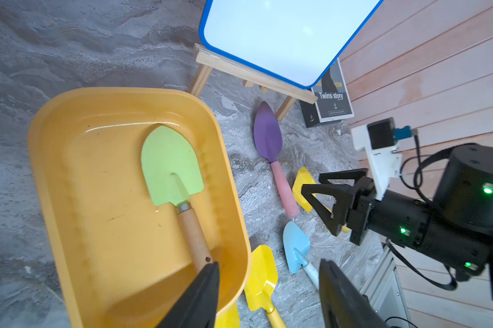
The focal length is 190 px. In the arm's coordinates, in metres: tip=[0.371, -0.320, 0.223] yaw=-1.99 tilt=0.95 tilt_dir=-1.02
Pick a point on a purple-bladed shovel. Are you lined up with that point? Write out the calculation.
Purple-bladed shovel: at (267, 135)
Where the gripper would land, going straight down: (171, 237)
Error right in the picture ≈ 0.152 m
Error up in the picture ≈ 0.166 m
Picture right, in the arm's axes = (cos(yaw), sin(yaw)) = (cos(-1.99), sin(-1.99)) = (-0.407, -0.913)
Picture up, in the arm's axes = (-sin(yaw), cos(yaw)) = (0.913, -0.407)
Move = error right × picture right + error up × picture up = 0.152 × (-0.407, -0.913) + 0.166 × (0.913, -0.407) = (0.090, -0.206) m
Goal = tip + move = (0.371, -0.320) + (0.090, -0.206) = (0.461, -0.526) m
Length of the move = √(0.090² + (-0.206)²) = 0.225 m
Lined up (within 0.02 m)? 0.225 ≥ 0.02, so no
